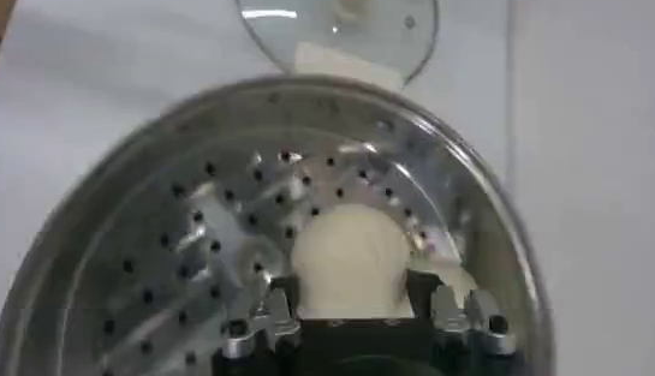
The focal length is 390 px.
**What's the 3D distance point (x=240, y=362) to point (x=95, y=311)? No need to be exact. Spell it out.**
one hundred sixty-two millimetres

**Could you estimate how far point (x=240, y=362) is from the camera? No need to be exact. Spell it out.**
one hundred eighteen millimetres

**Can you tell me which is farther away, point (x=418, y=34) or point (x=124, y=99)?**
point (x=418, y=34)

**Would you say point (x=403, y=112) or point (x=614, y=141) is farther from the camera?**
point (x=614, y=141)

